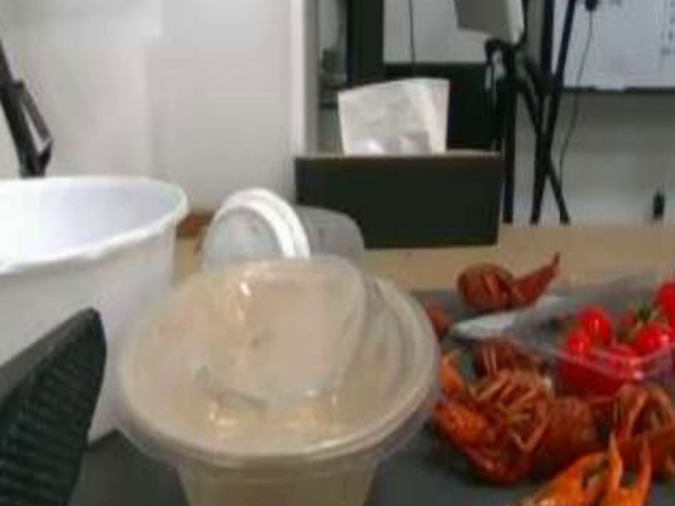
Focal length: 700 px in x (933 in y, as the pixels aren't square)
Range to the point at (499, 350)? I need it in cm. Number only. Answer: 43.3
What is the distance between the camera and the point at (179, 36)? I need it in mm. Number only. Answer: 781
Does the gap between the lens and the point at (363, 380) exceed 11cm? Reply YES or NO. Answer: YES
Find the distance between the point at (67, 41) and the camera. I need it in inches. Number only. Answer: 32.5
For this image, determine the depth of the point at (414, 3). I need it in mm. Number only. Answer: 2874
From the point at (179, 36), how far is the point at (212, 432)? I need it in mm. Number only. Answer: 592
